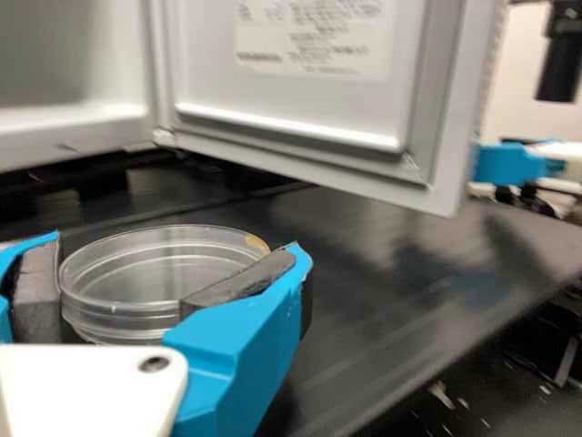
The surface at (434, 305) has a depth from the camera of 249 mm.
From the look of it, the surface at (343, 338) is 216 mm from the camera.
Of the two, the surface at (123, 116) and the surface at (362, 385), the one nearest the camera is the surface at (362, 385).
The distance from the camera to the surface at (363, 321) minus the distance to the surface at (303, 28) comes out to -73 mm.
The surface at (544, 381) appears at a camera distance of 412 mm.
